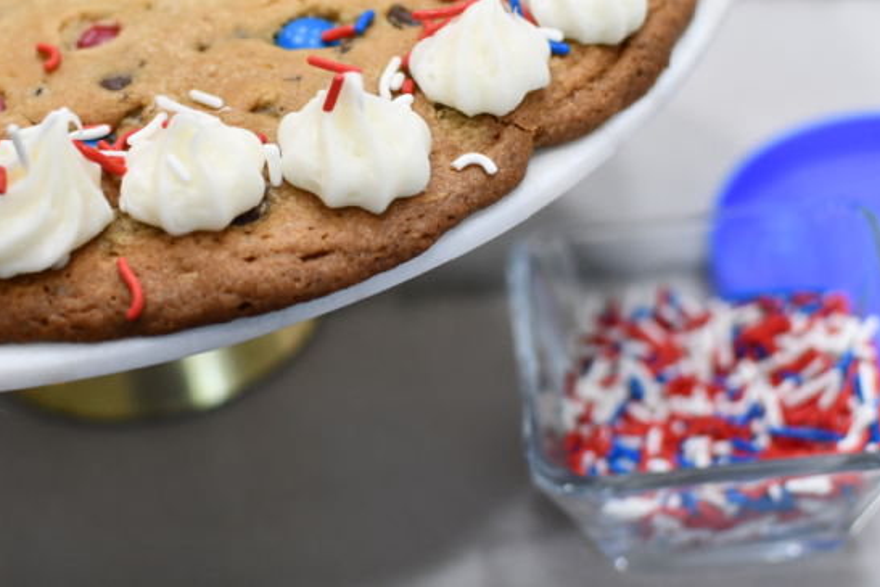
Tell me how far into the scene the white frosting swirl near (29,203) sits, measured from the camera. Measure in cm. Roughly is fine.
34 cm.
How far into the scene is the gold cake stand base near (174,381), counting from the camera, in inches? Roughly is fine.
Approximately 17 in.
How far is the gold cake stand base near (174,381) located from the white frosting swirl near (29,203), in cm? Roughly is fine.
11 cm or so.
